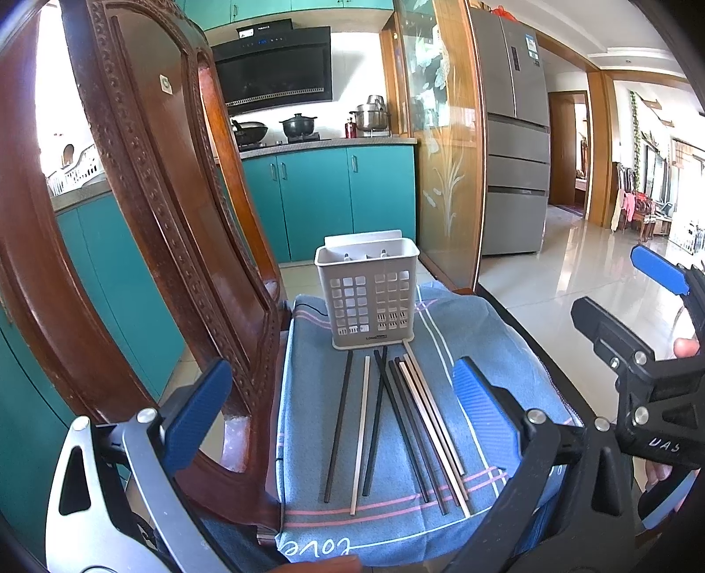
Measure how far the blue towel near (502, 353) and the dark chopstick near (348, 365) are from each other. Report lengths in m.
About 0.252 m, straight-line.
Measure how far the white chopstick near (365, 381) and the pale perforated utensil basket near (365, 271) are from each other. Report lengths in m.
About 0.158 m, straight-line.
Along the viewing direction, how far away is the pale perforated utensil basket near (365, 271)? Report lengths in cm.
About 38.0 cm.
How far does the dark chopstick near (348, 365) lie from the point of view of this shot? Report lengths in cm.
Maybe 41.0 cm.
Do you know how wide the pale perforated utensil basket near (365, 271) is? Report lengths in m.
roughly 0.136 m
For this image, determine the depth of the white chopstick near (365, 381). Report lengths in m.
Maybe 0.374 m.
